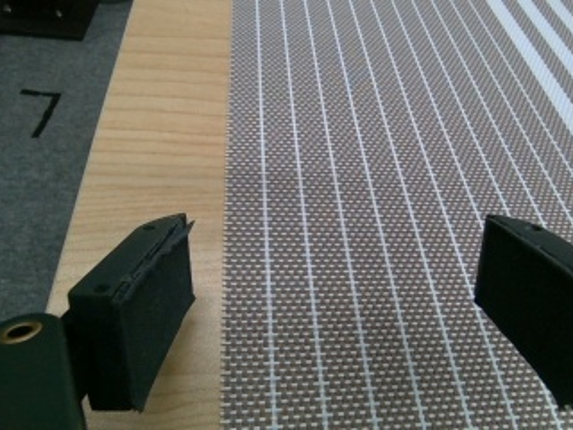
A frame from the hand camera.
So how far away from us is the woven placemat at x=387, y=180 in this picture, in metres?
About 0.141 metres
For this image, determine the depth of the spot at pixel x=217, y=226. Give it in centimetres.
About 12.3 centimetres
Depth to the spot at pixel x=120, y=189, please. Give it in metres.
About 0.127 metres
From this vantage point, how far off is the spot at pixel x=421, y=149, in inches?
About 6.0 inches
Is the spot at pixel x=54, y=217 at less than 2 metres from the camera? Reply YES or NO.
YES
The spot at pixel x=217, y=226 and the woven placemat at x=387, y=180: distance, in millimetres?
About 63 millimetres
